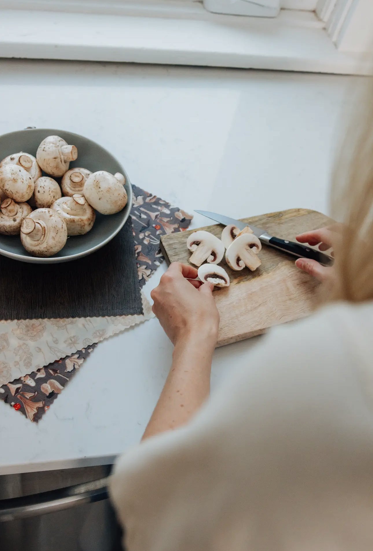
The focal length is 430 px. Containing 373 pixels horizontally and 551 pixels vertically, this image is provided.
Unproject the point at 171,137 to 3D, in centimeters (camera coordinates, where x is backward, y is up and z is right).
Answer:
(-103, 33, -3)

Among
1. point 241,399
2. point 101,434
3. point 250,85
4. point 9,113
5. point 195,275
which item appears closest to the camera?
point 241,399

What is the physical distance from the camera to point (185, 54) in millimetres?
1155

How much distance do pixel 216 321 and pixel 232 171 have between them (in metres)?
0.46

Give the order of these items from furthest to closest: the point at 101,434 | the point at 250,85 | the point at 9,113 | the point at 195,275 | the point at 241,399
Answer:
the point at 250,85, the point at 9,113, the point at 195,275, the point at 101,434, the point at 241,399

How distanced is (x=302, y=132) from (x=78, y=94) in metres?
0.58

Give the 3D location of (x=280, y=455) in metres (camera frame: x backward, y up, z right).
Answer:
(-0.28, -0.12, 0.06)

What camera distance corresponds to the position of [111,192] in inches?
28.7

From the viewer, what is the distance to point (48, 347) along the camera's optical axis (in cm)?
67

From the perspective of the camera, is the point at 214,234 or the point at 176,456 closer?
the point at 176,456

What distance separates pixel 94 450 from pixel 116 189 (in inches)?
16.1

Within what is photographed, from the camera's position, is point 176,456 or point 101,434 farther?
point 101,434

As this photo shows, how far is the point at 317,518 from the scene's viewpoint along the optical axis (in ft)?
0.95

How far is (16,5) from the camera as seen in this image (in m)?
1.13

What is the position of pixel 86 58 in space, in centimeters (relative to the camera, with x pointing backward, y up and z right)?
(-112, 56, -26)

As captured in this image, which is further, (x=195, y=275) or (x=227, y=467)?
(x=195, y=275)

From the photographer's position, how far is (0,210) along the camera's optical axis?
0.70 meters

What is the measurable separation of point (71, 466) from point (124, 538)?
0.29 metres

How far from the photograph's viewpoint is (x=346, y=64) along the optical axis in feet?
4.18

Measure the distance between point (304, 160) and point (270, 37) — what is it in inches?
17.8

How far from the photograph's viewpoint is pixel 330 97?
1234 mm

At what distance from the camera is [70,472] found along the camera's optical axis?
0.91 meters
